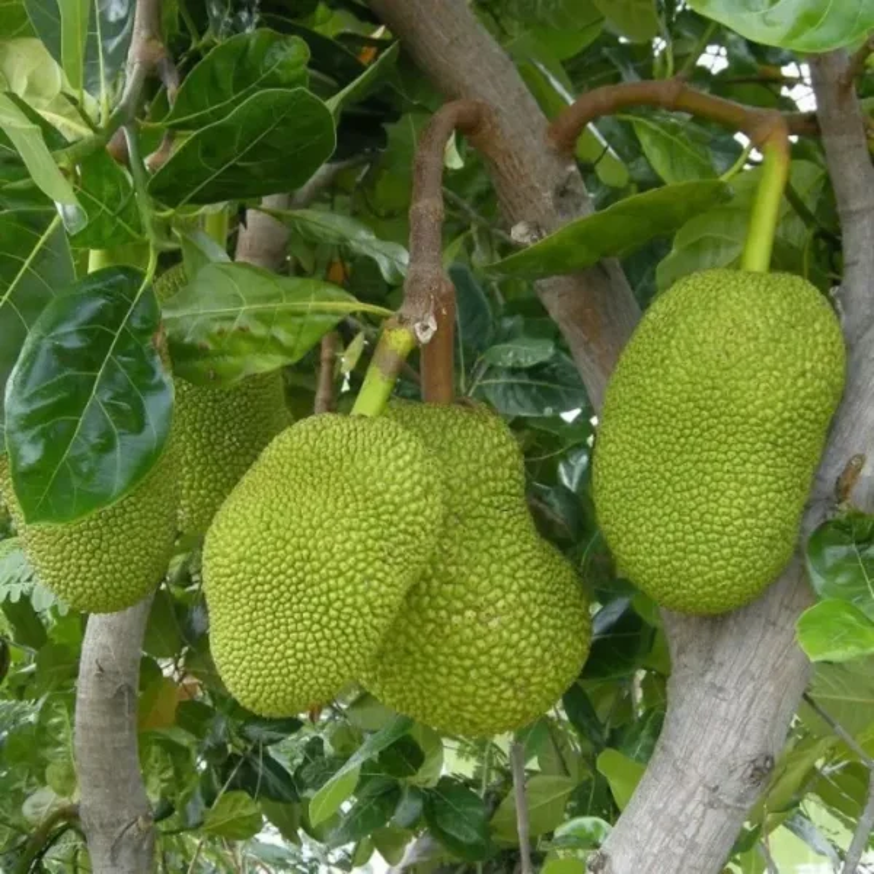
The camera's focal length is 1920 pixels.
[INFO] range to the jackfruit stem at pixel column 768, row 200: 163.8 centimetres
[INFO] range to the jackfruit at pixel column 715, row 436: 155.2 centimetres
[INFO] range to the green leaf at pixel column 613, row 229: 157.0 centimetres
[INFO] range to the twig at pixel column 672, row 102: 168.5 centimetres
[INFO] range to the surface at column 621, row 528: 158.3 centimetres
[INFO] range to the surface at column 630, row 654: 193.8 centimetres
